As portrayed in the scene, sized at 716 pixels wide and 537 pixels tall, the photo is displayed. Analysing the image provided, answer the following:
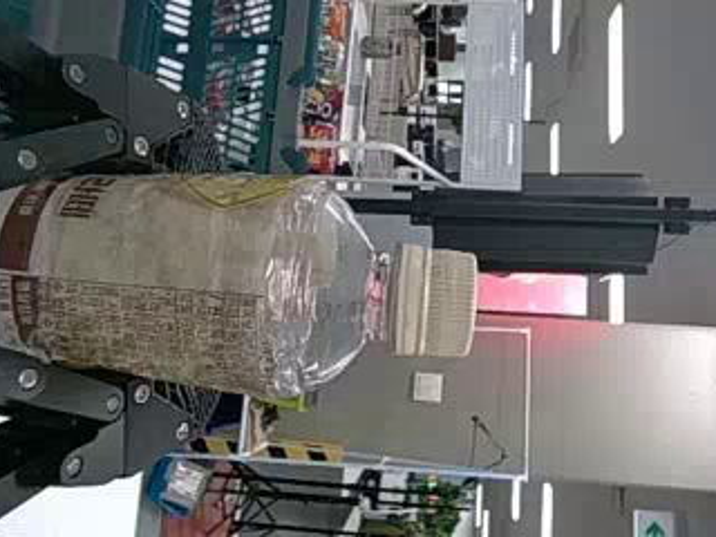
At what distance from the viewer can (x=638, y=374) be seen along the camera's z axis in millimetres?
2018

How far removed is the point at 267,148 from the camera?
56.1 centimetres

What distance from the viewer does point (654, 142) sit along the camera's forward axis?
3.46 m

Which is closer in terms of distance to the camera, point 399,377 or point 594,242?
point 594,242

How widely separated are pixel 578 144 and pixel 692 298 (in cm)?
321.4

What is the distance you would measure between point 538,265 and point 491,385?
77.8 centimetres

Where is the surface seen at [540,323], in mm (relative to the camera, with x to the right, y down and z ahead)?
(826, 248, 2132)

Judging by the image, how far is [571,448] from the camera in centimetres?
202.7

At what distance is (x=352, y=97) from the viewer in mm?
1453

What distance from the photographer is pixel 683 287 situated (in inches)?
112.21

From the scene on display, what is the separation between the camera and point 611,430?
2007 millimetres

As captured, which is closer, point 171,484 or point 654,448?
point 654,448

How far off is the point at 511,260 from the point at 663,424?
1.15 m

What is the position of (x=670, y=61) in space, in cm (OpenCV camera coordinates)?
(228.4, -151.8, 333.4)

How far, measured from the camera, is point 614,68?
14.061ft

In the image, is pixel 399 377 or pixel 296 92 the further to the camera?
pixel 399 377

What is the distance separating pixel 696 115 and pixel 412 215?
2.57 meters
